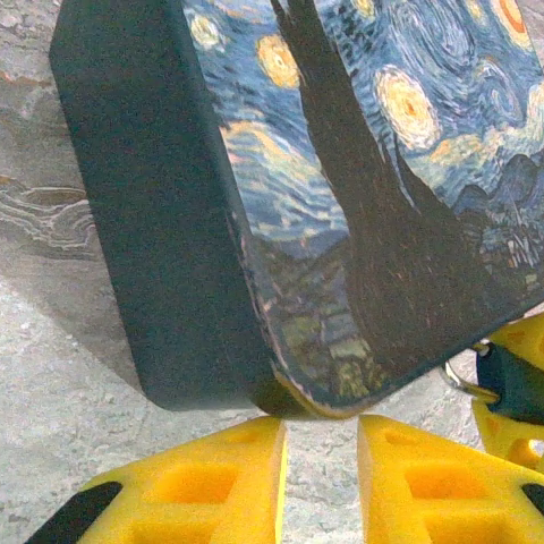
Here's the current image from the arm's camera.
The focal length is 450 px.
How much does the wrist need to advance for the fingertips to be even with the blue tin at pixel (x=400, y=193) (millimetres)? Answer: 29 mm
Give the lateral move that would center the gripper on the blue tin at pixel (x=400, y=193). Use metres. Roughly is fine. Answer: 0.02 m to the right
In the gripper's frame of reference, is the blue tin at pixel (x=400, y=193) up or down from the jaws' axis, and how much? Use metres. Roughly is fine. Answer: 0.04 m up
